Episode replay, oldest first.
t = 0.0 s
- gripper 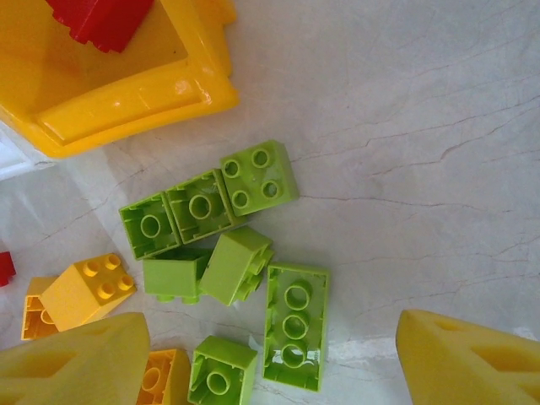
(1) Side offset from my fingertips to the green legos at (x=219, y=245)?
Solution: 0.024 m to the left
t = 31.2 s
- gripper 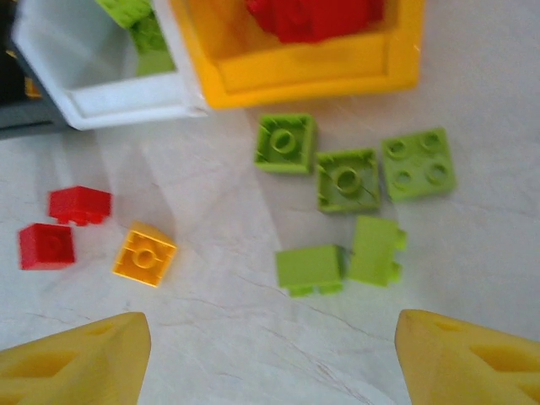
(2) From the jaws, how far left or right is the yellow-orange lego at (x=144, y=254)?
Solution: 0.083 m to the left
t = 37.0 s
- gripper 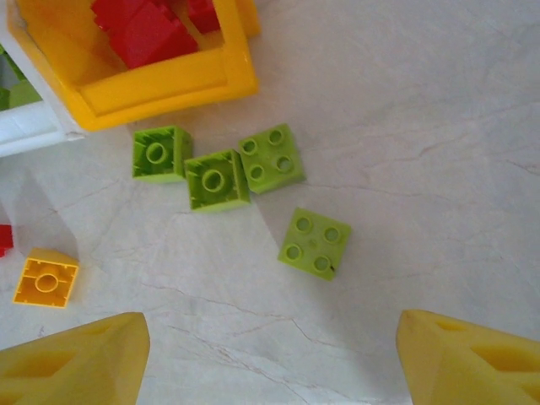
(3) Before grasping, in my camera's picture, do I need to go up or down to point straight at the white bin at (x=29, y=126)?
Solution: up
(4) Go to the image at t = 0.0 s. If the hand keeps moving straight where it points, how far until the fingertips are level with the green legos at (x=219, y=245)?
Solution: 0.068 m
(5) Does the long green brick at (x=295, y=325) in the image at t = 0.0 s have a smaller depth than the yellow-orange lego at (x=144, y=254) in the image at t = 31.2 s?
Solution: yes
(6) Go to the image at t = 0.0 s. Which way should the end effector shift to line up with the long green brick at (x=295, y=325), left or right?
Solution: right
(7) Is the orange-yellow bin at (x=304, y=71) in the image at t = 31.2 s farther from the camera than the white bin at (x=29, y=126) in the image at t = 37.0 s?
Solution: no
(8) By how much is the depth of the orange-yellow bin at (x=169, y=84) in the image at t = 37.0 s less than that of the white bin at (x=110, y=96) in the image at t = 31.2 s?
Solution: 0.035 m
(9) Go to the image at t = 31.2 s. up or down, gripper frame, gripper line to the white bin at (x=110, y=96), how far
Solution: 0.039 m up
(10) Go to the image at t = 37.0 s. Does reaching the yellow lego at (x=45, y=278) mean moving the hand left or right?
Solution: left
